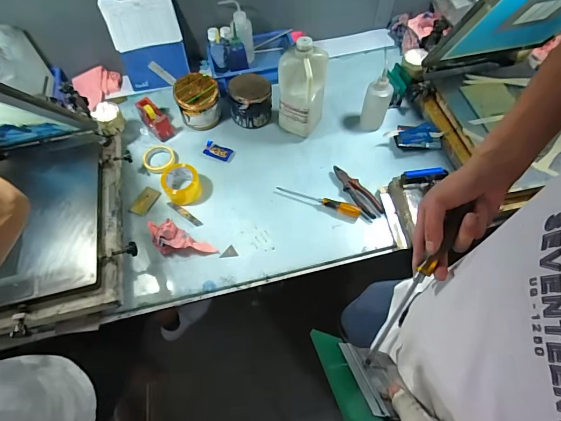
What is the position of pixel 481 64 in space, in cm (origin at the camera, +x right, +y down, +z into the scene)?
(68.9, -50.1, 119.9)

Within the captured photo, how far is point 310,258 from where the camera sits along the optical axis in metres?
0.905

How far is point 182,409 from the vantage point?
51.90 inches

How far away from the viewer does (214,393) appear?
1392 mm

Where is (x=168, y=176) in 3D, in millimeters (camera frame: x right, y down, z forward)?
(-328, -99, 994)

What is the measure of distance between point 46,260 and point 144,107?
54.0 cm

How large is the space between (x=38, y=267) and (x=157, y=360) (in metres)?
0.807

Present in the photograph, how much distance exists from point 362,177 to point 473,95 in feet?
1.343

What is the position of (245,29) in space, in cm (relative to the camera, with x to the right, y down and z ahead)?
(-11.9, -61.1, 116.2)

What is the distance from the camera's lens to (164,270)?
0.915m

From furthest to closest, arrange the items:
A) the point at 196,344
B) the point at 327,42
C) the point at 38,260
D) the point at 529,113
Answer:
the point at 196,344, the point at 327,42, the point at 38,260, the point at 529,113

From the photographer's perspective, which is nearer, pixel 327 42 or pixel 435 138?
pixel 435 138

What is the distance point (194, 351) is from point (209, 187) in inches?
33.35

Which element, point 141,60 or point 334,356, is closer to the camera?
point 334,356

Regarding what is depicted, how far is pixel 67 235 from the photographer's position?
0.839 m

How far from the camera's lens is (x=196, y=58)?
1286 mm

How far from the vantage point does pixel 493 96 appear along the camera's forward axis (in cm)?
103.4

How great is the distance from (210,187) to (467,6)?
3.755ft

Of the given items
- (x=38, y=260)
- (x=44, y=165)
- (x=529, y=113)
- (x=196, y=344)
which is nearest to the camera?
(x=529, y=113)

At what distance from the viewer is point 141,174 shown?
41.65 inches

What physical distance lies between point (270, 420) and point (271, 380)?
0.145 metres

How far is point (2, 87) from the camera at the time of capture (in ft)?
1.875

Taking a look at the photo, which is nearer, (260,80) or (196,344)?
(260,80)
